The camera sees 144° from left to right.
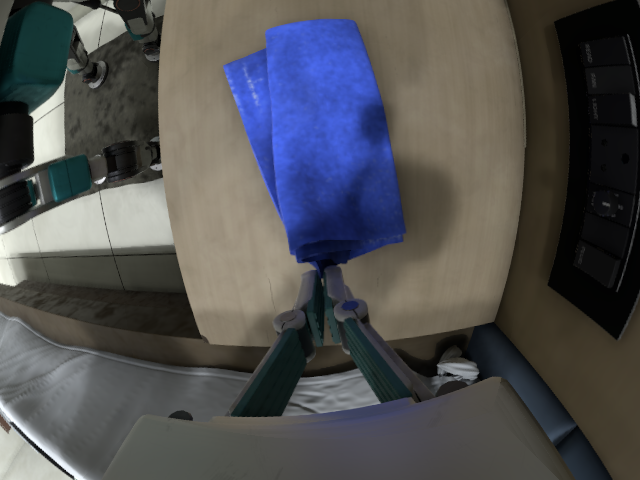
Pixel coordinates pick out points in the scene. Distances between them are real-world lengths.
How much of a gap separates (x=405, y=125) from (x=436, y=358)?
0.971 feet

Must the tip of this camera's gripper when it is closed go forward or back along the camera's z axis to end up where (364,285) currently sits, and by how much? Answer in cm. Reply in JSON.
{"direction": "forward", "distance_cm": 7.5}

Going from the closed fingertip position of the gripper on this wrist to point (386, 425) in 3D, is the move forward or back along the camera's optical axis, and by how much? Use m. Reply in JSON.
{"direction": "back", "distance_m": 0.130}

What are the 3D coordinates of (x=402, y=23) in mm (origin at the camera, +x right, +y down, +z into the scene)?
(75, -196, 162)

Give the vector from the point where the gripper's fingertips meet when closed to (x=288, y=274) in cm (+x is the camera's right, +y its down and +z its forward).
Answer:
(-3.3, -0.3, 6.9)

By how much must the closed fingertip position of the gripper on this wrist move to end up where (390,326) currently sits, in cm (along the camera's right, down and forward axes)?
(7.5, 5.9, 9.3)

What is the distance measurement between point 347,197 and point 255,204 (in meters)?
0.081

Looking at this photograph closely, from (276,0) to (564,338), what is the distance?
409 millimetres

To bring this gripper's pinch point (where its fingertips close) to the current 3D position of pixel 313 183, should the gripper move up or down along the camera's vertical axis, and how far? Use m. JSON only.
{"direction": "up", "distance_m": 0.078}

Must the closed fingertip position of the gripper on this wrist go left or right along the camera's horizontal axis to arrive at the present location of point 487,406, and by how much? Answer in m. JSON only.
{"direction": "right", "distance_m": 0.030}

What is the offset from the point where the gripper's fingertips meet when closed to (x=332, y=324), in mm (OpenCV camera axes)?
(4, 8, -41)

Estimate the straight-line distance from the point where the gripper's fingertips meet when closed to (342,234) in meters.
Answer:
0.042

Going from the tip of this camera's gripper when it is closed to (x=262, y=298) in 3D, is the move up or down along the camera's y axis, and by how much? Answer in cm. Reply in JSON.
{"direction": "down", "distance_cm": 2.3}

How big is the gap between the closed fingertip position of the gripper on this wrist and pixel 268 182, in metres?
0.089

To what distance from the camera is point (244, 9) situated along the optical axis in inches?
6.11

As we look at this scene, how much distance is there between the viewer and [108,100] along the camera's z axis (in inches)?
19.89

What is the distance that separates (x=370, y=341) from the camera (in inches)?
3.63

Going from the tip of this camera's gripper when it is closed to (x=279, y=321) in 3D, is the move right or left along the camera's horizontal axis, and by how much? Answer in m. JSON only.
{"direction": "left", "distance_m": 0.023}

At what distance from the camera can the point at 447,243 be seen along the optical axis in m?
0.231

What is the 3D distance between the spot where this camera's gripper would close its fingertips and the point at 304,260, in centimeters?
2.6
